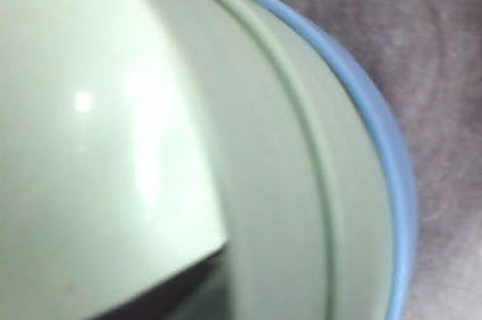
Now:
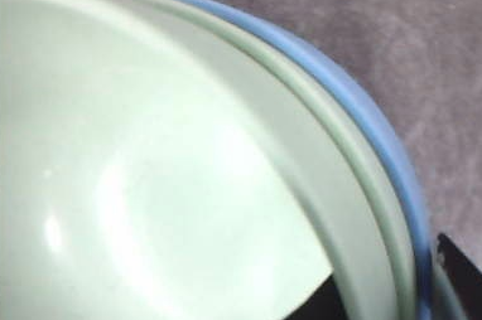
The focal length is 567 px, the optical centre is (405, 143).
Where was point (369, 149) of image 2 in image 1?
moved
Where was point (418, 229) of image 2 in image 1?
moved
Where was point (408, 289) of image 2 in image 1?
moved
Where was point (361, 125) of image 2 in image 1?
moved
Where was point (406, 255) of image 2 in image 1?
moved
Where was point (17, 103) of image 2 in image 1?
out of view
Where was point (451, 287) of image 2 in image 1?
on the gripper
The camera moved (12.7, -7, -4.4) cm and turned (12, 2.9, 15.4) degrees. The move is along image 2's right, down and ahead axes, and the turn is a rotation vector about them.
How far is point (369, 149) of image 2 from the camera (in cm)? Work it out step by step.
Same point in image 1: it moved, so can't triangulate
Depth ≈ 11.1 cm
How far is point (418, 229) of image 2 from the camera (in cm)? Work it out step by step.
Same point in image 1: it moved, so can't triangulate
Depth ≈ 12.2 cm
